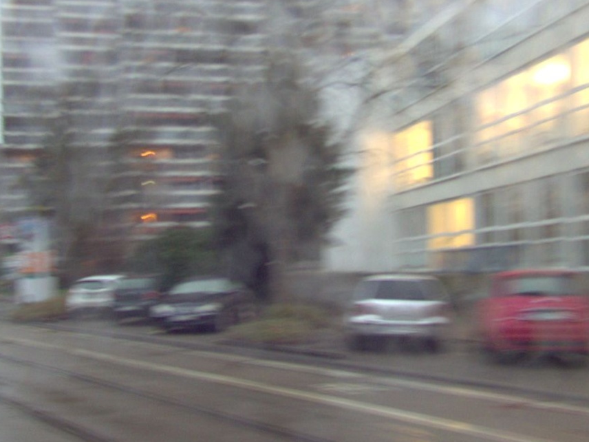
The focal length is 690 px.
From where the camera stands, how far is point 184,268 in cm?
2839

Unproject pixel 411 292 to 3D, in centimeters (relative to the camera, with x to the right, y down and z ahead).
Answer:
(206, 125, 1235)

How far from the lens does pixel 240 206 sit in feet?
76.6

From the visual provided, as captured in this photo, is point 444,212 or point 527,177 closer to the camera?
point 527,177

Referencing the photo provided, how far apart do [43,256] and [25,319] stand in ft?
22.7

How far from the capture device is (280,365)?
10.8 metres

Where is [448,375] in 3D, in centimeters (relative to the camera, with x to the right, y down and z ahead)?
(212, 209, 959)

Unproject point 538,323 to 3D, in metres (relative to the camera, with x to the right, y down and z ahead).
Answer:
(3.65, 1.52, 10.54)

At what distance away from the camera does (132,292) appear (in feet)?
64.4

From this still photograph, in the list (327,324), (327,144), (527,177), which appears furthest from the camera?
(527,177)

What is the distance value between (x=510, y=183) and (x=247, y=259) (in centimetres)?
946

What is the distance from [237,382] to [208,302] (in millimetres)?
7996

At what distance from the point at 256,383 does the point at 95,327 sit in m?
11.9

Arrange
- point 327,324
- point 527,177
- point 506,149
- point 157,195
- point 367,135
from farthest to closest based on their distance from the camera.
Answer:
1. point 157,195
2. point 367,135
3. point 506,149
4. point 527,177
5. point 327,324

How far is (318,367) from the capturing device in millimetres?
10562

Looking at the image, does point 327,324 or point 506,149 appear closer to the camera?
point 327,324

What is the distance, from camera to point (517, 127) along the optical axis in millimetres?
27152

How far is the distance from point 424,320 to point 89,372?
5875 mm

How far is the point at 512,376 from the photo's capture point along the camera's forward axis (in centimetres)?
931

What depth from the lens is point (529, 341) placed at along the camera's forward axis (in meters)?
10.6

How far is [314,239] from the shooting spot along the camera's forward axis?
2584 centimetres

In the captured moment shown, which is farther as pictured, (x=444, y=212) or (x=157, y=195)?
(x=157, y=195)

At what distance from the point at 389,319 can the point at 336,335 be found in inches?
125
